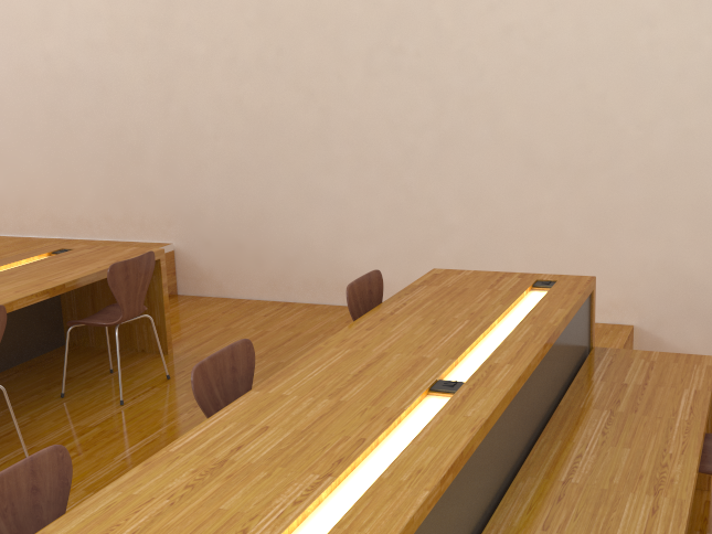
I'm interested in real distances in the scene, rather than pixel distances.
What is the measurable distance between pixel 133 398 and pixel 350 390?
2130mm

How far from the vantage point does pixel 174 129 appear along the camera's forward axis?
22.0 feet

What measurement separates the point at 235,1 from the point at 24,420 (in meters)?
3.12

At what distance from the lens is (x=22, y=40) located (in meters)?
7.05

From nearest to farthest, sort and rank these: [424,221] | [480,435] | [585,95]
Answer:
[480,435] < [585,95] < [424,221]

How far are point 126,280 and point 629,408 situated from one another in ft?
7.97

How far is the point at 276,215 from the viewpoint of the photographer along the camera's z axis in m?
6.55

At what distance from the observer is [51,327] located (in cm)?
568

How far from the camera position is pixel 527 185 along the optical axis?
5.86 m

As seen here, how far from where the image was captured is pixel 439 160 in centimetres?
603

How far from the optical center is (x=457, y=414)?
277cm

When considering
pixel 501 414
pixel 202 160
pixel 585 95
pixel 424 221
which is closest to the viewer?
pixel 501 414

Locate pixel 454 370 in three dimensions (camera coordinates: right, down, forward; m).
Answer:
(0.32, 0.34, 3.23)

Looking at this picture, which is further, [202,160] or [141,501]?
[202,160]

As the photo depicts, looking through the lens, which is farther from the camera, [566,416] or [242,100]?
[242,100]

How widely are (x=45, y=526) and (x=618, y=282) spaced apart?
4.27m

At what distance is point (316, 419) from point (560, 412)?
1.22 meters

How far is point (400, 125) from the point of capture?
6083 millimetres

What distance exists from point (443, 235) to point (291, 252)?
107cm

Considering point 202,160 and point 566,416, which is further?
point 202,160

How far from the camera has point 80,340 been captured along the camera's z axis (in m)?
5.76

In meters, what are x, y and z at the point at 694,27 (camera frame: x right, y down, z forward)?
(1.82, -1.29, 5.33)

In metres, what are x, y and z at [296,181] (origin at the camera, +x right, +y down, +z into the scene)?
(-0.39, -0.56, 6.44)
